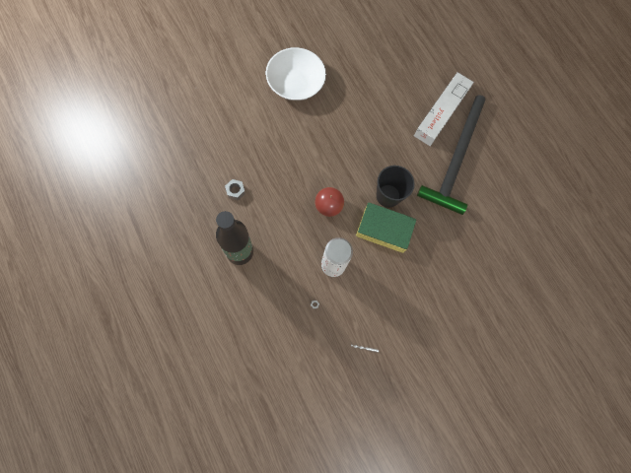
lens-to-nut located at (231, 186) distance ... 1036 mm
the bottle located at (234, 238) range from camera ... 841 mm
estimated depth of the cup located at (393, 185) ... 1058 mm
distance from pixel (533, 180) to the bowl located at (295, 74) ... 618 mm
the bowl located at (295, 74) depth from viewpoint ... 1126 mm
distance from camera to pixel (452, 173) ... 1053 mm
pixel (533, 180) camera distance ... 1087 mm
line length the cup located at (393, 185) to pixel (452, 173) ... 134 mm
